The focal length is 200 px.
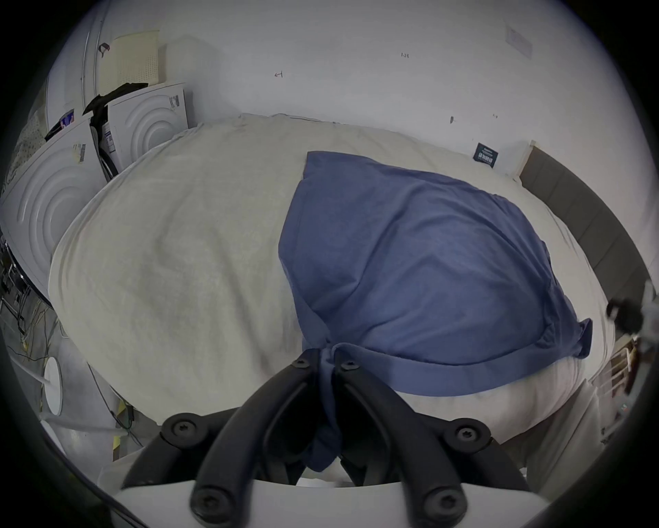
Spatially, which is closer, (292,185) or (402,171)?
(292,185)

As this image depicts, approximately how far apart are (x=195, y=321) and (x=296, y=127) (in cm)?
74.3

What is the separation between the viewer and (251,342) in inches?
6.03

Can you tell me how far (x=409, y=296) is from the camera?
0.613 ft

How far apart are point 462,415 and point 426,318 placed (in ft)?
0.370

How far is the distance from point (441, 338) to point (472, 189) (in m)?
0.421

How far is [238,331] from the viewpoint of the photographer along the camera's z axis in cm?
15.7

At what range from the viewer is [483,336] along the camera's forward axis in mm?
169

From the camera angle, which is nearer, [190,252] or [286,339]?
[286,339]

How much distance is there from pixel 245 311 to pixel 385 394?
147 mm

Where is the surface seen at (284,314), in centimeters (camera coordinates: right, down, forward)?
(-4.2, 4.6, 17.4)

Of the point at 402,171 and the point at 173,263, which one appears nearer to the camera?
the point at 173,263

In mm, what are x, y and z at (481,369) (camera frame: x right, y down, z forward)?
(158, 108, 144)

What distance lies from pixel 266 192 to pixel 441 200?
1.060ft

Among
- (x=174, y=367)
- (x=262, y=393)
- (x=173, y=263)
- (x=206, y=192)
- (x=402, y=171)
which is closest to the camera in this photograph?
(x=262, y=393)

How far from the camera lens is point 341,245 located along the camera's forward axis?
226mm

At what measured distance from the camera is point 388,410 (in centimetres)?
5.4

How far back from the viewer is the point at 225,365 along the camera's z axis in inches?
5.38

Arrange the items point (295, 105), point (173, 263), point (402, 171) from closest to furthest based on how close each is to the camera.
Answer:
point (173, 263), point (402, 171), point (295, 105)

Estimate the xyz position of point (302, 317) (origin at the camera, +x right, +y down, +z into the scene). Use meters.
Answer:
(-0.024, 0.047, 0.170)

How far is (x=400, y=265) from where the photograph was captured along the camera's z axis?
21.3cm

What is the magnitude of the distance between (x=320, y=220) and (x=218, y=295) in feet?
0.519

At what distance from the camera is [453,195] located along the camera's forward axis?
0.351 meters
